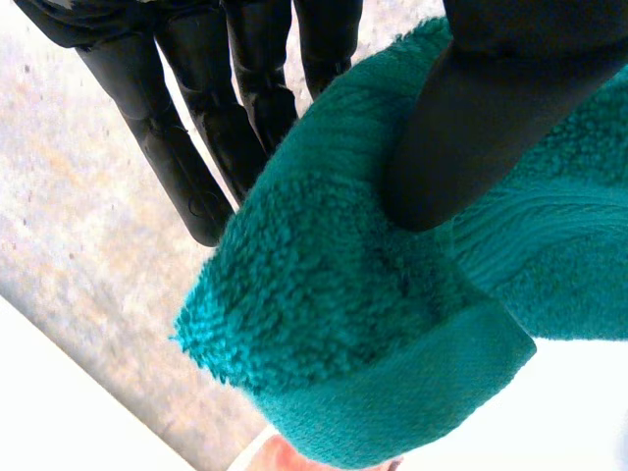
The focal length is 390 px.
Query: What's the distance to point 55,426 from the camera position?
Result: Looks like 538 mm.
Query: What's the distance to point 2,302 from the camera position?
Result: Looks like 633 mm.
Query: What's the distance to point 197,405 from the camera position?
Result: Looks like 703 mm.
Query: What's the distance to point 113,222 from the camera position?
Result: Looks like 673 mm.
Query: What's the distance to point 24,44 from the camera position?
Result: Looks like 645 mm.
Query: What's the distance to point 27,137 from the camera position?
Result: Looks like 648 mm.
